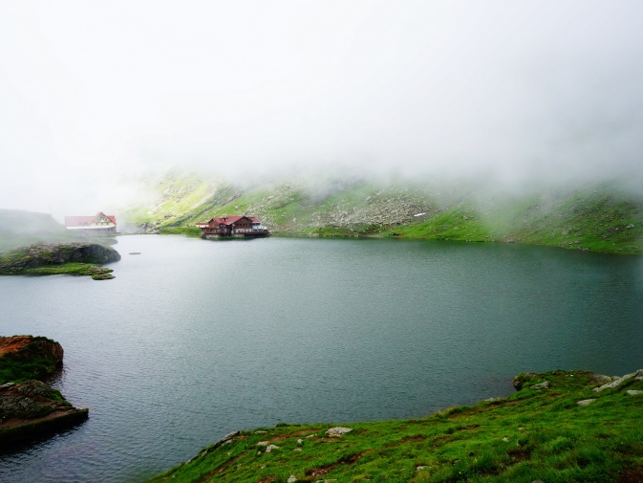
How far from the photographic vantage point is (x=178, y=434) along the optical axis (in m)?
40.3

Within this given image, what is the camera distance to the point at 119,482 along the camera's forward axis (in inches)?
1324

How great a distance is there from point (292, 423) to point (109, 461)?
18.8 metres

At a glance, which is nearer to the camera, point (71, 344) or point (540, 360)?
point (540, 360)

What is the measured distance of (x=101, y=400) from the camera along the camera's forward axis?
159ft

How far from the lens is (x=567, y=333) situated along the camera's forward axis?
62360 millimetres

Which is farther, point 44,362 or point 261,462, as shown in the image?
point 44,362

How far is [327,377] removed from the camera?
50.4 metres

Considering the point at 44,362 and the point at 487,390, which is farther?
the point at 44,362

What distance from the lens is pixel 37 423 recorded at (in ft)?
138

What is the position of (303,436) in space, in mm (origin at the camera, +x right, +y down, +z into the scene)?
(-1640, 18258, 33285)

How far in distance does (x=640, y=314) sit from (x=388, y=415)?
6328 cm

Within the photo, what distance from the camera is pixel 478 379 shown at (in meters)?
48.2

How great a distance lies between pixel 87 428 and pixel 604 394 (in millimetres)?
54264

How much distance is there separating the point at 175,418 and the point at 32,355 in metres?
31.2

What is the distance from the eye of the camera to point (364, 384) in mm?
48072

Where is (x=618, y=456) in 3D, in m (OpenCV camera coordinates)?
(13.83, 10.00, 16.17)

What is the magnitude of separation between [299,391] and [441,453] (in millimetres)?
27747

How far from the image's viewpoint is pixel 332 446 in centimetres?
2947

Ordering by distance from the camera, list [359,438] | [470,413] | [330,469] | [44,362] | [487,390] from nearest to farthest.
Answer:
[330,469], [359,438], [470,413], [487,390], [44,362]

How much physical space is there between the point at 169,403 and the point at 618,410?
47.2 m

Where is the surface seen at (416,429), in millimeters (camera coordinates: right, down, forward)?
(8529, 16895, 31645)

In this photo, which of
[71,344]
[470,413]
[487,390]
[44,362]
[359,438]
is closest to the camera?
[359,438]
